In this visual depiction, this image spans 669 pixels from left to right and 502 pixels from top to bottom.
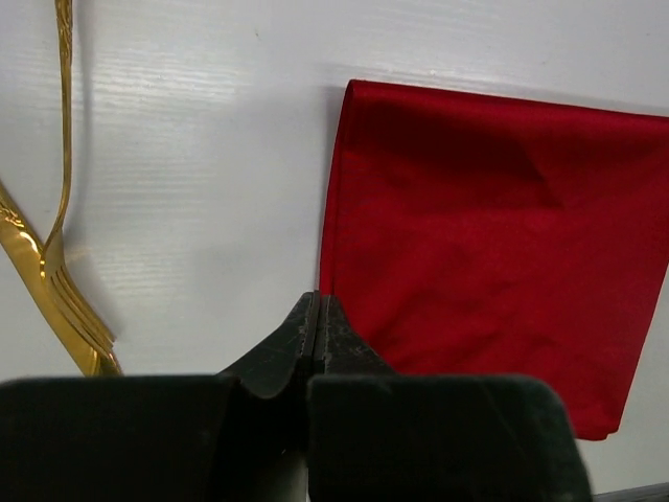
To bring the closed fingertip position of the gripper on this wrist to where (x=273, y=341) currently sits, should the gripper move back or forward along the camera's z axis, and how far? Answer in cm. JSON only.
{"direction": "back", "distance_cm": 5.2}

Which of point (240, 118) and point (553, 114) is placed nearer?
point (240, 118)

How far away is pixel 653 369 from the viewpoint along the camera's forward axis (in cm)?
32.2

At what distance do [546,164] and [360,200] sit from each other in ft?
0.369

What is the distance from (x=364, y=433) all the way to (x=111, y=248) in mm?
215

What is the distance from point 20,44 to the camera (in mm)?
176

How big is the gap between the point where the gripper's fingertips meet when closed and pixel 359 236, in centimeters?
8.9

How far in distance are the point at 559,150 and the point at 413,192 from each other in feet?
0.297

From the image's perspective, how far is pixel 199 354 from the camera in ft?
0.776

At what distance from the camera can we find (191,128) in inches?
7.87

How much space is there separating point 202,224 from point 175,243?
1.8cm

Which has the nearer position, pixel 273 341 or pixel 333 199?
pixel 273 341

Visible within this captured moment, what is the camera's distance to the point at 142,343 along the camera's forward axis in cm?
22.8

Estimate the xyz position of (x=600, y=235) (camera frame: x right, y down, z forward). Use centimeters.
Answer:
(17.4, -1.4, 26.8)

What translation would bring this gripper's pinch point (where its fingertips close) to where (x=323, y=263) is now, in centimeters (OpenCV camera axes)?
(-0.2, -1.3, 8.4)

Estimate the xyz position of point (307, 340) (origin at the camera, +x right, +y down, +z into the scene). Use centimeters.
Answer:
(-0.7, 2.0, 9.8)

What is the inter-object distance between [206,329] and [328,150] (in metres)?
0.122

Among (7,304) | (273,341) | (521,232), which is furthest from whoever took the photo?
(521,232)

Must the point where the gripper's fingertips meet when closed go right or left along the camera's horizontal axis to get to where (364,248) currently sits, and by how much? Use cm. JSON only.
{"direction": "right", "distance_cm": 2.1}

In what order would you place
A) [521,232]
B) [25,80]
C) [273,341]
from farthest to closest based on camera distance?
[521,232]
[25,80]
[273,341]

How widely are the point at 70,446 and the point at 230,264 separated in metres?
0.198

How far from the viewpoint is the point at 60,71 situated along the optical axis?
182 mm

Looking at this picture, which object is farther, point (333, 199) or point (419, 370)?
point (419, 370)

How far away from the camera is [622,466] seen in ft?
1.149

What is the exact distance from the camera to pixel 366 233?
0.232 m

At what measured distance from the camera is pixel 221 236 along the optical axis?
0.219 m

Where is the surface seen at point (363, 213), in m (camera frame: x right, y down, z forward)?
(0.014, -0.024, 0.228)
